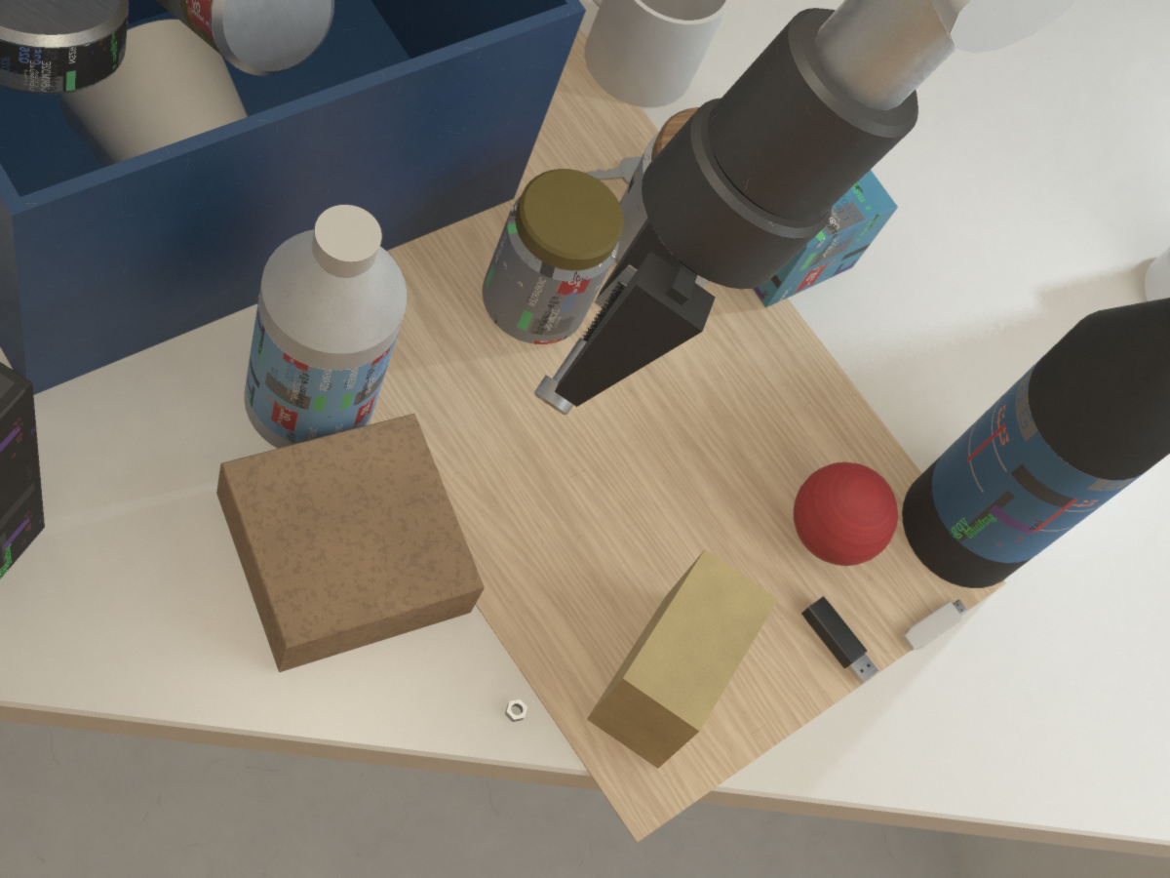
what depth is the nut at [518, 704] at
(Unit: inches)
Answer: 33.1 in
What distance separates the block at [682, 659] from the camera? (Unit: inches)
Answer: 31.6 in
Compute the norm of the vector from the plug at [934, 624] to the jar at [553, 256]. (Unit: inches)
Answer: 11.6 in
